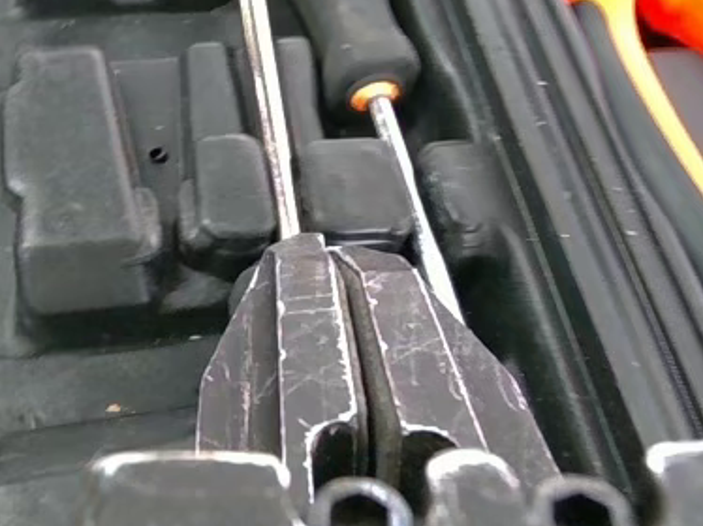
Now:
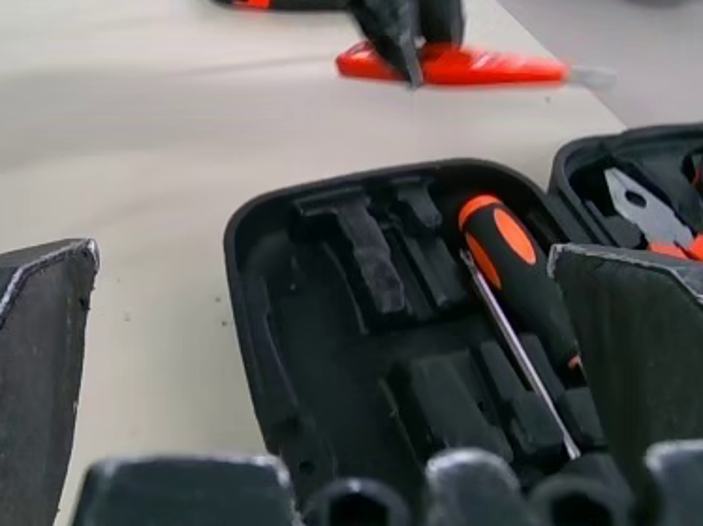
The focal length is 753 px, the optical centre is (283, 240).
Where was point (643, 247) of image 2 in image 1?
out of view
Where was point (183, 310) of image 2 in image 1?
out of view
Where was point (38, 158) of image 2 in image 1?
out of view
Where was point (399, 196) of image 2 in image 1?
out of view
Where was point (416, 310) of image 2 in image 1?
out of view
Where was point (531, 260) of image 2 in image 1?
out of view
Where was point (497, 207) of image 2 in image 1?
out of view
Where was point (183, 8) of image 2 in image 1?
out of view
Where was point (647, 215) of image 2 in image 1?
out of view
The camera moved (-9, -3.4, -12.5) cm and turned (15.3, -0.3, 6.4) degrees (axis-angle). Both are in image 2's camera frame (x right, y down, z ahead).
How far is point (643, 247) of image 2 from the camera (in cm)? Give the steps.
Same point in image 1: out of view, so can't triangulate
Estimated depth ≈ 30.9 cm
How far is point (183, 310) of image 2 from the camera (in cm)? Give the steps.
Same point in image 1: out of view, so can't triangulate
Estimated depth ≈ 30.4 cm
